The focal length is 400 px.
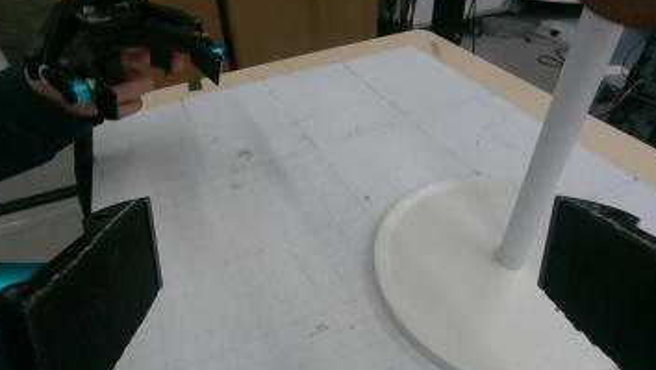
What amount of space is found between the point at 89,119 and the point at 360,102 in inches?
12.61

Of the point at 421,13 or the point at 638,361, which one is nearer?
the point at 638,361

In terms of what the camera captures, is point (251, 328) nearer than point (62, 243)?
Yes

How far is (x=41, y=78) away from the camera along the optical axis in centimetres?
27.2

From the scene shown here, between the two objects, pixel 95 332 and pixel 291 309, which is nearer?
pixel 95 332

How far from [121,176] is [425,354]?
362 mm

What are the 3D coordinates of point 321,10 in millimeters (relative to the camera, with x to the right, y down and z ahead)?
(-32, -817, 1899)

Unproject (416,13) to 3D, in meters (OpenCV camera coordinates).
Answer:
(0.444, -0.869, 2.088)

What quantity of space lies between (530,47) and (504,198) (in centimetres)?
211.0

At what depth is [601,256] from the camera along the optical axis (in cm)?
7.7

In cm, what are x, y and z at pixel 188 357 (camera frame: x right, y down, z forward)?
(-9.8, 12.2, 27.4)

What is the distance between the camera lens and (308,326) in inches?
11.40

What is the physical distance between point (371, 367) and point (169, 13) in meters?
0.306

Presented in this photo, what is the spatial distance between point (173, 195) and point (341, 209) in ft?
0.579

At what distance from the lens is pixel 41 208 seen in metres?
1.327

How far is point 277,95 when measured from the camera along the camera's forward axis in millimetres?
570

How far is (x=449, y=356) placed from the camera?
0.258 m

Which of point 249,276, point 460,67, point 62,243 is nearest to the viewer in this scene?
point 249,276

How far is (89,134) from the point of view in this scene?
20.21 inches

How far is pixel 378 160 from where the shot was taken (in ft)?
1.452

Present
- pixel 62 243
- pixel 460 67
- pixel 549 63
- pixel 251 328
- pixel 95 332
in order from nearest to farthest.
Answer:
pixel 95 332, pixel 251 328, pixel 460 67, pixel 62 243, pixel 549 63

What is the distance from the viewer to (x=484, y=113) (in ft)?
1.659

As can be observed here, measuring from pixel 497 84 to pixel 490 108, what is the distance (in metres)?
0.100
